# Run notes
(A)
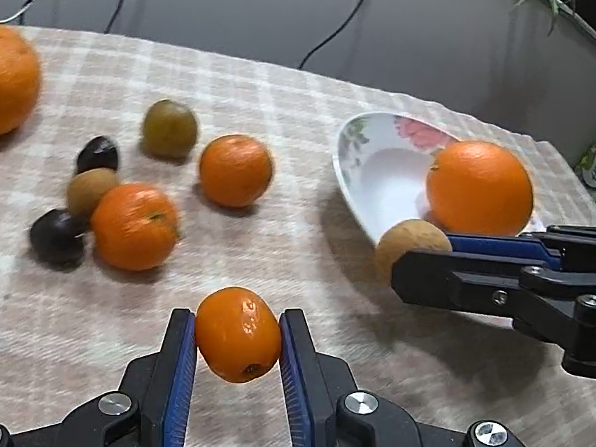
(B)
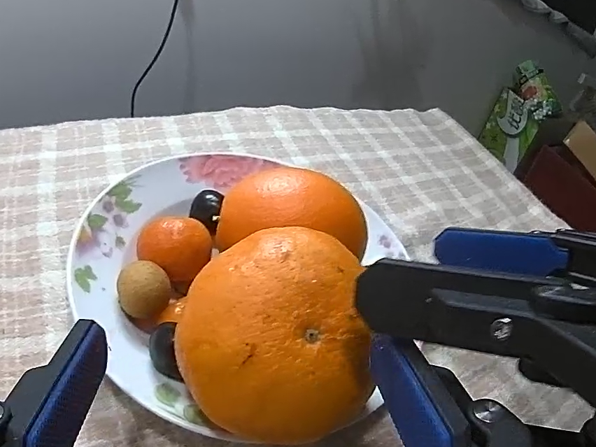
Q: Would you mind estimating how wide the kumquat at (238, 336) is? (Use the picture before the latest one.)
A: Best guess: 2.3 centimeters.
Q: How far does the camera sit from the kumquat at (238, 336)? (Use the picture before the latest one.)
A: The kumquat at (238, 336) sits about 10.9 centimeters away.
